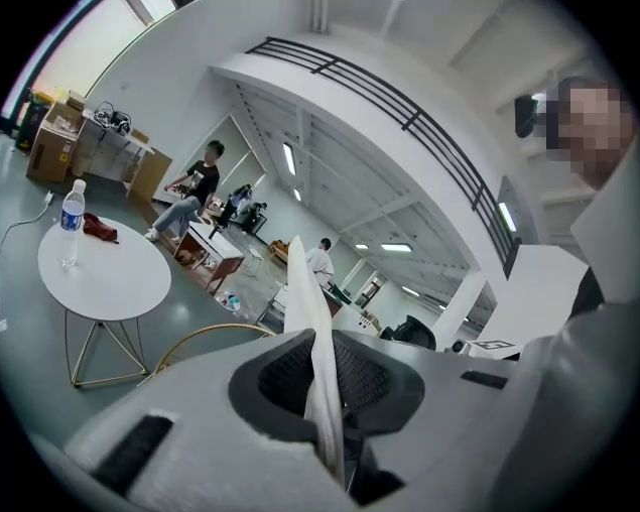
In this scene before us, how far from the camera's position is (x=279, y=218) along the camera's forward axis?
5.186 m

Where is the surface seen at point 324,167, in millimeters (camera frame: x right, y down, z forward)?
(86, -1929, 3045)

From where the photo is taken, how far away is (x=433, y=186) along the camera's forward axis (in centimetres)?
137.3

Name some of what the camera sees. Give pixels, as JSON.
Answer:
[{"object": "cushion", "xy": [303, 323]}]

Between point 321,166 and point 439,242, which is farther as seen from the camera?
point 321,166

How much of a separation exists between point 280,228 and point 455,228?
15.967ft

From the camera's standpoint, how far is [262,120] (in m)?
2.631

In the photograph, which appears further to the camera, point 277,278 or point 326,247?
point 277,278

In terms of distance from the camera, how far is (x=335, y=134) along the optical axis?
1904 millimetres

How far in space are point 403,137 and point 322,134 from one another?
4.366ft

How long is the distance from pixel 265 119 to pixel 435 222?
3.882 meters

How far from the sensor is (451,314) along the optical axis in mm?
1590

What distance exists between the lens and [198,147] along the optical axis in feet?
7.480

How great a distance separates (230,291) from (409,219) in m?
3.300

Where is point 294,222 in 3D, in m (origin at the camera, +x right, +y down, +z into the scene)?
(-0.881, -1.183, 5.202)

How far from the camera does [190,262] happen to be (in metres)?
1.746

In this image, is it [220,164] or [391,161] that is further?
[220,164]

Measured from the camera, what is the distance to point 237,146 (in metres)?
3.350
